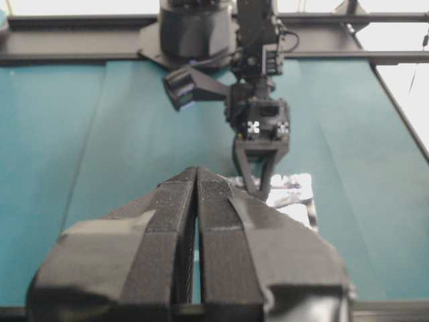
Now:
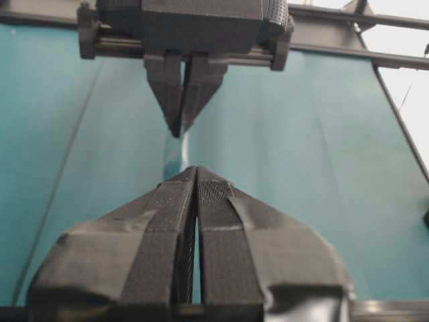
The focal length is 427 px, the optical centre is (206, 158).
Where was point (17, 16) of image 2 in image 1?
[15, 58]
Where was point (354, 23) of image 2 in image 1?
[348, 24]
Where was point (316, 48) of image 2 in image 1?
[311, 54]
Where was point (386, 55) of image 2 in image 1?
[383, 53]
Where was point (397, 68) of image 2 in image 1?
[396, 64]
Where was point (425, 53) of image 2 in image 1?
[424, 45]
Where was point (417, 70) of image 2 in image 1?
[417, 63]
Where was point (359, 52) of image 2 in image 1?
[355, 53]
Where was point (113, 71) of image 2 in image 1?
[111, 101]
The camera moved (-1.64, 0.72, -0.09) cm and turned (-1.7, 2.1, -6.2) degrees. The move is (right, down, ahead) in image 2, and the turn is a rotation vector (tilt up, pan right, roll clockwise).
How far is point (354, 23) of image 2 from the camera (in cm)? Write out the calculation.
Match in image 1: (348, 24)
Lens distortion: small
Without the rotation = (348, 24) rotated by (1.7, -2.1, 6.2) degrees = (346, 27)
Shift in x = 346 - 354 = -8 px, too small to triangulate
Estimated depth ≈ 81.5 cm
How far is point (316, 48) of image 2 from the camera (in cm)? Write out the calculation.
Match in image 1: (311, 54)
Lens distortion: small
Without the rotation = (311, 54) rotated by (1.7, -2.1, 6.2) degrees = (307, 53)
Shift in x = 307 - 316 = -9 px, too small to triangulate
Estimated depth ≈ 71.5 cm
